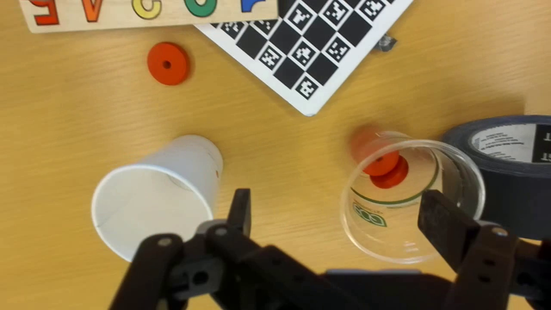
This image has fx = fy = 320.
- To bring the red token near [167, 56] to the black tape roll, should the robot move it toward the left or the right side of the image?
- right
- left or right: which way does the black tape roll go to reach the black-and-white checkered board near [301, 50]?
- left
- To get the black tape roll to the white cup, which way does it have to go in the frame: down or up?
- down
- Does the black-and-white checkered board near [301, 50] appear to the left or to the right of the numbered peg board near [52, 15] in the frame?
- right
